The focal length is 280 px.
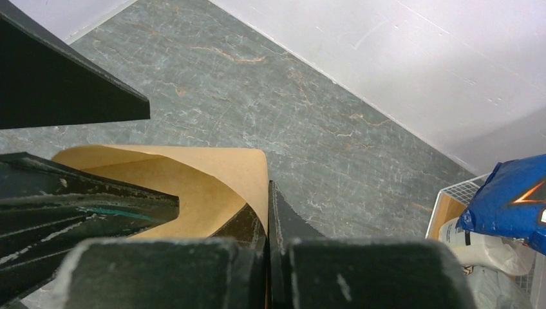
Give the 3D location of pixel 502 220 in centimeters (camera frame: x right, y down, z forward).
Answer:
(30.6, 8.7, 36.5)

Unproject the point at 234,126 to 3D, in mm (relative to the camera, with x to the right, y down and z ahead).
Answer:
(-81, -61, 594)

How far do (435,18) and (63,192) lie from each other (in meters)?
0.578

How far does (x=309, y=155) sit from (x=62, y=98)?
1.651 feet

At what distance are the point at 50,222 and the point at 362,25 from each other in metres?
0.604

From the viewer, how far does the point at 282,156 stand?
58.8 centimetres

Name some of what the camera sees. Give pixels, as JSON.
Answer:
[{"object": "paper", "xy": [193, 187]}]

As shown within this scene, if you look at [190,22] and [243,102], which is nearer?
[243,102]

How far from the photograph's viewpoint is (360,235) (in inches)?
21.71

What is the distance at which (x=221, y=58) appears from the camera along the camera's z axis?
2.164 feet

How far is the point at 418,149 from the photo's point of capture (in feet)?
2.169

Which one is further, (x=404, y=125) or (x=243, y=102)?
(x=404, y=125)

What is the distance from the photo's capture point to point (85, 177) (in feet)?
0.299

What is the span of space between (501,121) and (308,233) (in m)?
0.642

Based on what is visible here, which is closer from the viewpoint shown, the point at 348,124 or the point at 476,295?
the point at 476,295

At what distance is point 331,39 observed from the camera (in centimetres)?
62.1

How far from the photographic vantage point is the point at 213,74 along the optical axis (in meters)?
0.638

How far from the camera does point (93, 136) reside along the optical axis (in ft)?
1.744
